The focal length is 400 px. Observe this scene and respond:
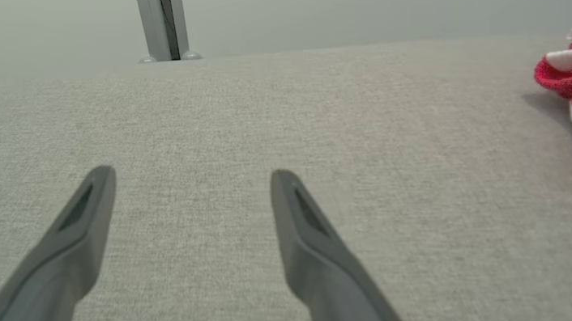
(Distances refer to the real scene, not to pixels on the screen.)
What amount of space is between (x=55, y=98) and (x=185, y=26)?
377 mm

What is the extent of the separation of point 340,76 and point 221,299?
0.710ft

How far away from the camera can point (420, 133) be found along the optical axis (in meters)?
0.26

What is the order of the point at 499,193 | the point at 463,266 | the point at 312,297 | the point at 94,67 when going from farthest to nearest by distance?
the point at 94,67, the point at 499,193, the point at 463,266, the point at 312,297

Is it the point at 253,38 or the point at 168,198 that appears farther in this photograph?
the point at 253,38

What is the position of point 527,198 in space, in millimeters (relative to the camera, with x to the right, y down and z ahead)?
(115, 18, 219)

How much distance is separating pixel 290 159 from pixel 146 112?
12.0 centimetres

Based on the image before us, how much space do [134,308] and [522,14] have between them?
0.72m

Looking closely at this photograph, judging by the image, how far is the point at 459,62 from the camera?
0.35 meters

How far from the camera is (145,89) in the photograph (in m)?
0.32

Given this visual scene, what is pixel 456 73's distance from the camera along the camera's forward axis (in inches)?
12.98

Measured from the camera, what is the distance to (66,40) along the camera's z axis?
0.62 meters

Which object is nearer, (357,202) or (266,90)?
(357,202)

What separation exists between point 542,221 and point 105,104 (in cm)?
28.0

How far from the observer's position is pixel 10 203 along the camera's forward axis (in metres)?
0.20

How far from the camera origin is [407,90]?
0.999ft

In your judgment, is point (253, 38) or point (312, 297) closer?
point (312, 297)

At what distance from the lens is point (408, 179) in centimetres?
22.7

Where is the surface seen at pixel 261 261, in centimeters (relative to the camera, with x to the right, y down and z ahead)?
(-1.1, 4.5, 18.0)

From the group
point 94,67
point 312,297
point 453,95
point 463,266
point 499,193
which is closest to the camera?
point 312,297

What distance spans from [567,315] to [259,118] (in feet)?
0.60

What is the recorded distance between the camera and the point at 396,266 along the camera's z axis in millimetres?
183

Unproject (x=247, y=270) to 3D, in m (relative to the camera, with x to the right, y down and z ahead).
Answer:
(-0.017, 0.049, 0.176)
